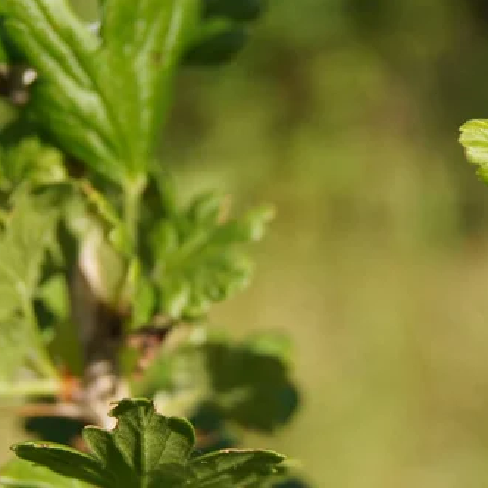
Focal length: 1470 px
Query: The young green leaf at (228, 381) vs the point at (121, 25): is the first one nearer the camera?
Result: No.
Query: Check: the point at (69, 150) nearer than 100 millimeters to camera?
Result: No.
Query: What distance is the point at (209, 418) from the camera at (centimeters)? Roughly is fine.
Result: Looks like 24 centimeters.
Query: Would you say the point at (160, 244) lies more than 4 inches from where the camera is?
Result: Yes.
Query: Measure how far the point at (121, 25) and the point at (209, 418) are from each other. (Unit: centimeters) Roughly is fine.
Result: About 7 centimeters, straight-line.
